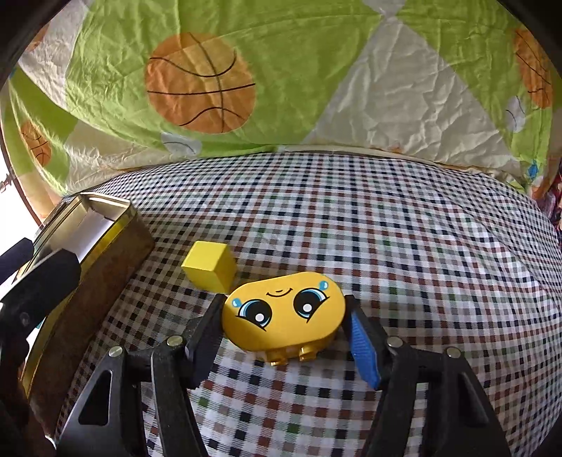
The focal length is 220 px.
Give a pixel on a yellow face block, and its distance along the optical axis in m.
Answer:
[282,316], 0.097 m

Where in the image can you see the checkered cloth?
(386,246)

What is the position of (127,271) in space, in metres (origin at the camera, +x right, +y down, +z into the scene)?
(-0.143, 0.027, 0.159)

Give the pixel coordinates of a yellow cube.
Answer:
(210,265)

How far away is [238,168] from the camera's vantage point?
27.8cm

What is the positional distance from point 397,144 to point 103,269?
1.185 ft

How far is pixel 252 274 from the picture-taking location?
16.0 centimetres

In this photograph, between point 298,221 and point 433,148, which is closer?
point 298,221

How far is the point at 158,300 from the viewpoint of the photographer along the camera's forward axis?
147 millimetres

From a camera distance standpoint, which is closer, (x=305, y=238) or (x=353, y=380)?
(x=353, y=380)

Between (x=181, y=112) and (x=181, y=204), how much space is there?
13.0cm

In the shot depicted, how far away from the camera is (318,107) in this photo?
8.75 inches

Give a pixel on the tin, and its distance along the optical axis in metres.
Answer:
[116,242], 0.144 metres

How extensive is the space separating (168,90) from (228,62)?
0.091 meters

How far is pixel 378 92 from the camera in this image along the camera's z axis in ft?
0.638

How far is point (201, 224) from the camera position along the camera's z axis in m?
0.206

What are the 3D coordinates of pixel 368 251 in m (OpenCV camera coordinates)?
(0.068, 0.008, 0.164)

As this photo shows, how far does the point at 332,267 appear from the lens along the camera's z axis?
0.157 m

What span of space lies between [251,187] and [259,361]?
183 mm

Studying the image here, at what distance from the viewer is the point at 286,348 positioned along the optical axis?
89 mm

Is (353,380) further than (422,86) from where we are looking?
No
